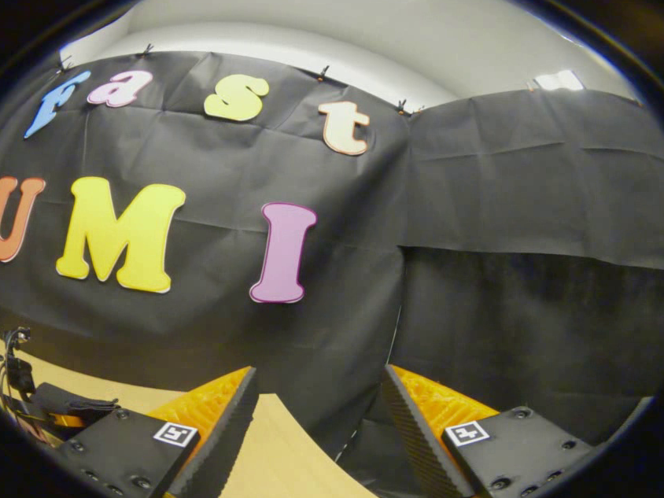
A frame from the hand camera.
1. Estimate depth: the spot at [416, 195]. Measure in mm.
About 907 millimeters.
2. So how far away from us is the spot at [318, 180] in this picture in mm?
About 797 millimeters from the camera.
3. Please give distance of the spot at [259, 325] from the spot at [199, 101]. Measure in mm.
Best guess: 857 millimeters.
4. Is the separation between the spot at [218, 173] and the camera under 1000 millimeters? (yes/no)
yes
